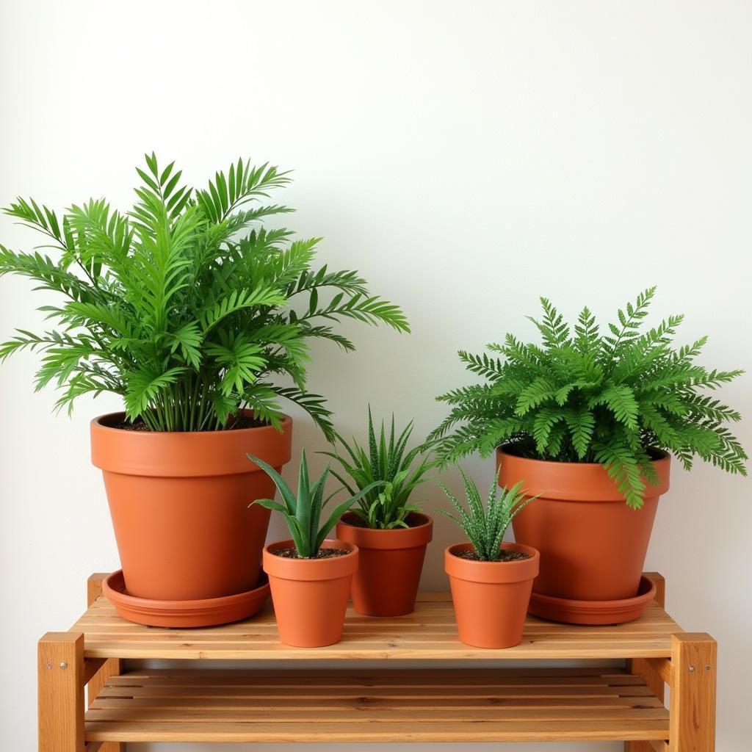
What's the spatial distance between the terracotta saucer at pixel [184, 608] and the potted plant at pixel [591, 438] in feet? No need to be exact.
Answer:
2ft
0.36ft of clearance, enough for the terracotta pot at pixel [187, 506]? (Y/N)
Answer:
N
Is the potted plant at pixel [591, 438] small enough across to fit a 0.53ft opening? (Y/N)
Answer:
N
